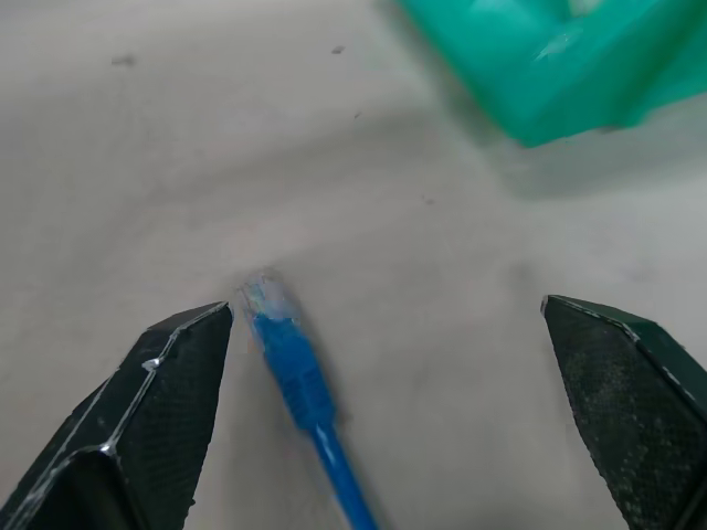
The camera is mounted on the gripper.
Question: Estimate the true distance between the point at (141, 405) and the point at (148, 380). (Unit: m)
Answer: Estimated: 0.004 m.

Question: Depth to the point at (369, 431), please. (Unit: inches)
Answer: It's about 4.1 in away.

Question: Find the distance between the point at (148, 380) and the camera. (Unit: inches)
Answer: About 2.5 in.

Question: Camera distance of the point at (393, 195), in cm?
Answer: 14.1 cm.

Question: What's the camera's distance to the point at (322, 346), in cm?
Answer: Estimated at 11.5 cm.

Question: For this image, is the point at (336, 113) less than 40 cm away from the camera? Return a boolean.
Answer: true

